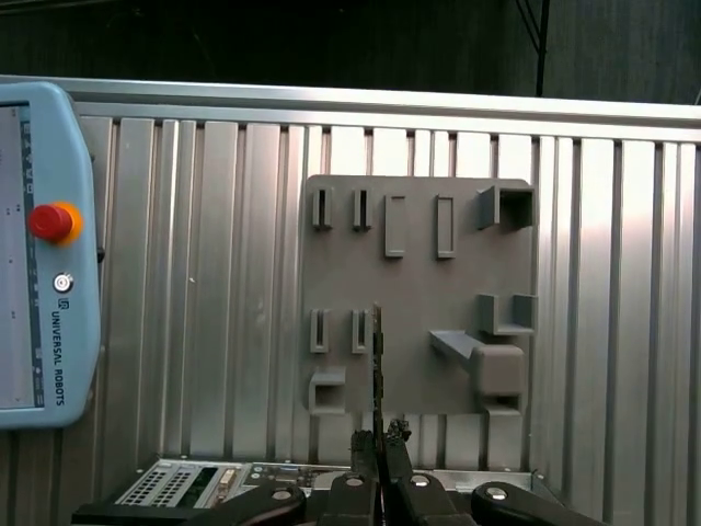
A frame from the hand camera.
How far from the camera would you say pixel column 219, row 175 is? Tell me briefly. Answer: The camera sees pixel column 219, row 175 at a depth of 405mm.
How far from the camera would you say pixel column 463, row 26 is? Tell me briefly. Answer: The camera sees pixel column 463, row 26 at a depth of 1245mm.
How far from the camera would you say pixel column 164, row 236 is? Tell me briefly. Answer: The camera sees pixel column 164, row 236 at a depth of 402mm.
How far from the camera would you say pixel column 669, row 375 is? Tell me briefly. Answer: The camera sees pixel column 669, row 375 at a depth of 405mm.
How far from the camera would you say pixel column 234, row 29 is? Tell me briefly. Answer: The camera sees pixel column 234, row 29 at a depth of 1238mm.
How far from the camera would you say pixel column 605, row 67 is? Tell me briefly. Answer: The camera sees pixel column 605, row 67 at a depth of 1252mm.
